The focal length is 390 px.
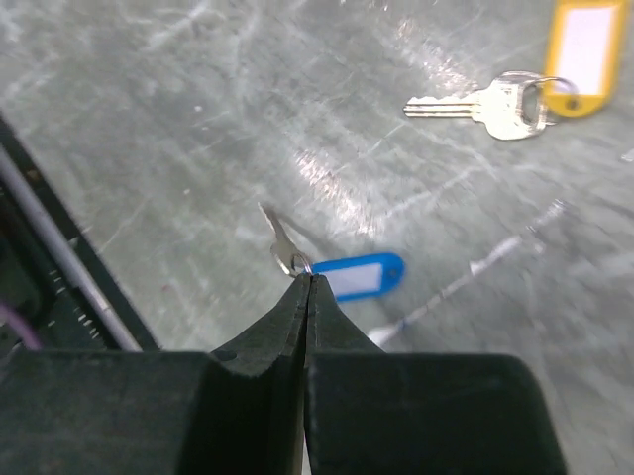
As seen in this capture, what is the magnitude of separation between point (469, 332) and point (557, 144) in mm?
82

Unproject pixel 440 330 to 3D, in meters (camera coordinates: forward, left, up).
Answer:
(0.169, -0.050, -0.041)

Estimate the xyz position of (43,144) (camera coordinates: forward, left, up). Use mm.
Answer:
(253, 185, 60)

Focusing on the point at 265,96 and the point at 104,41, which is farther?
the point at 104,41

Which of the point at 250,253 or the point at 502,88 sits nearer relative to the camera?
the point at 502,88

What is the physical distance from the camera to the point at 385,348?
17.9 cm

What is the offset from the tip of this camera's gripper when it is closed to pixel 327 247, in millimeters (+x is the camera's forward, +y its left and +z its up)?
(36, -7, 13)

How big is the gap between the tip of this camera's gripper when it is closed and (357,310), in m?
0.043

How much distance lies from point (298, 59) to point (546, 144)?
4.40 inches

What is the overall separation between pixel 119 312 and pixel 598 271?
0.257 metres

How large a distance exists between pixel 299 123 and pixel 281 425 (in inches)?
5.82

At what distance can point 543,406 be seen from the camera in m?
0.032

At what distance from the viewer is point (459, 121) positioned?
0.514 ft

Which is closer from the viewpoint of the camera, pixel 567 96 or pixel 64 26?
pixel 567 96

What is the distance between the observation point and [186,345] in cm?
22.5

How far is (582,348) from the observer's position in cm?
14.9

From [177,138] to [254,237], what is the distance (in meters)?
0.071

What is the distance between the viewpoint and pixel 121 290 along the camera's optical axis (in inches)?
9.58

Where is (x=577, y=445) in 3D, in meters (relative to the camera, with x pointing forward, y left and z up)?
(0.154, -0.101, -0.084)

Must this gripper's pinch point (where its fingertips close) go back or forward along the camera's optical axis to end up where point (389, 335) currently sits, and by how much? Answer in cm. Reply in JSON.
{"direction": "forward", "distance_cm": 2.9}

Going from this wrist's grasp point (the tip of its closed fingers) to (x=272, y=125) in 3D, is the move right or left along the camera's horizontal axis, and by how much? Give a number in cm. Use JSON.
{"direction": "left", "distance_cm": 1.9}

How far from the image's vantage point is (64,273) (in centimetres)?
26.1

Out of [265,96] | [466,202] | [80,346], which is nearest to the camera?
[466,202]

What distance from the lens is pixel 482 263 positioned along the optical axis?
0.523 ft

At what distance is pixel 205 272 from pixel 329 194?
3.34 inches

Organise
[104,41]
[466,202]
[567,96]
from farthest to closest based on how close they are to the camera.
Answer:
1. [104,41]
2. [466,202]
3. [567,96]

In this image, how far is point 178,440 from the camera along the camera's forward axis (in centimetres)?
3.0
